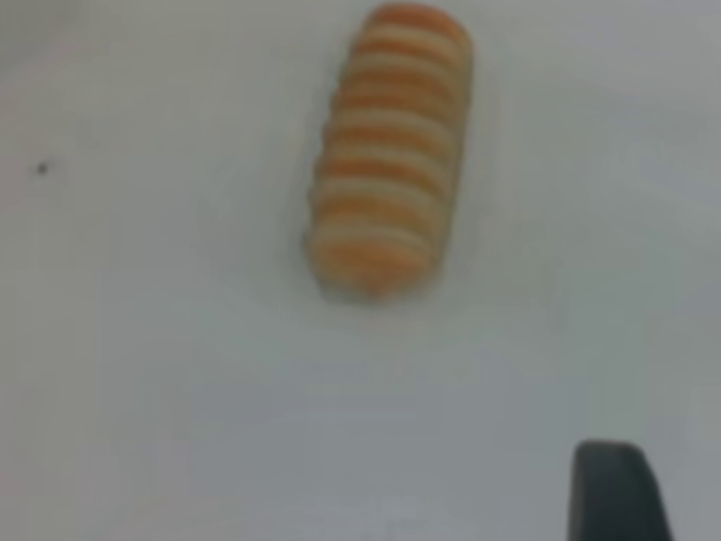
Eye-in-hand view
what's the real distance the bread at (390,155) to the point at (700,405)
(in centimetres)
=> That's roughly 17 centimetres.
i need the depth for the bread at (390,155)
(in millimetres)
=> I'd say 472 millimetres.
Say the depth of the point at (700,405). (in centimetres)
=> It's 47 centimetres away.
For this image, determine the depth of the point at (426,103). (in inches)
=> 19 inches.
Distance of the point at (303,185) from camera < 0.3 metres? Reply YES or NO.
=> NO
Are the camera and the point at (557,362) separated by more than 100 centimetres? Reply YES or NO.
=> NO
